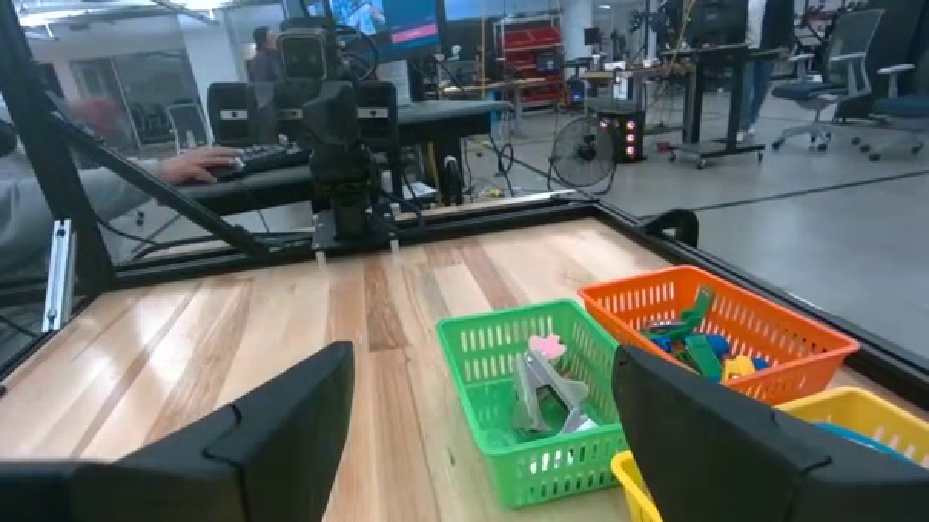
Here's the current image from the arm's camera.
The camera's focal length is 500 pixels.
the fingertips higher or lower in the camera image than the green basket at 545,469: higher
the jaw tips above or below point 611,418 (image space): above
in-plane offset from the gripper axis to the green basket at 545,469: 1.9 inches right, 5.5 inches down
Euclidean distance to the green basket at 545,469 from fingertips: 7.6 inches
